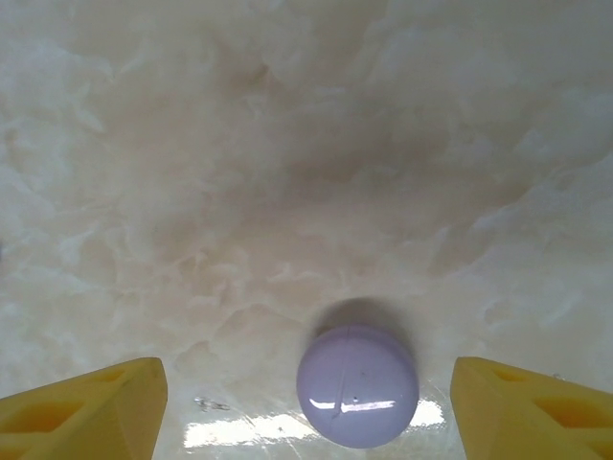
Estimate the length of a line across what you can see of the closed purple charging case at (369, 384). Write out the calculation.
Real span ~ 4.7 cm
Opposite edges: (298, 395), (416, 377)
Span in pixels = sqrt((416 - 298)**2 + (395 - 377)**2) = 119 px
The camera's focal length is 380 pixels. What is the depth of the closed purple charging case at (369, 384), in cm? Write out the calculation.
Distance from the camera = focal length * real span / span in pixels = 380 * 4.7 / 119 = 15.0 cm
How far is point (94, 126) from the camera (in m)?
0.183
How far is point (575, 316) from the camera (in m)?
0.148
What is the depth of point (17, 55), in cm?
18.8
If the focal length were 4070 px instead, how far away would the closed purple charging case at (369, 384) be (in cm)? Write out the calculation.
Distance from the camera = focal length * real span / span in pixels = 4070 * 4.7 / 119 = 160.7 cm
